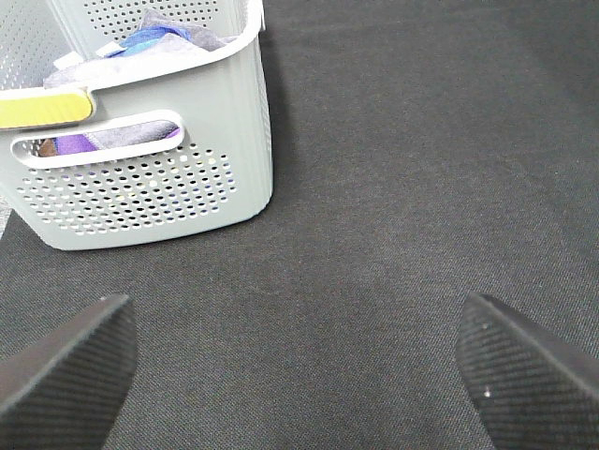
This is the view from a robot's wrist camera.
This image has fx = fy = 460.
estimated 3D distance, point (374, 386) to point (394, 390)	0.6 inches
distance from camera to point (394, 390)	13.2 inches
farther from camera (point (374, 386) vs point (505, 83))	point (505, 83)
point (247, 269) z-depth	16.0 inches
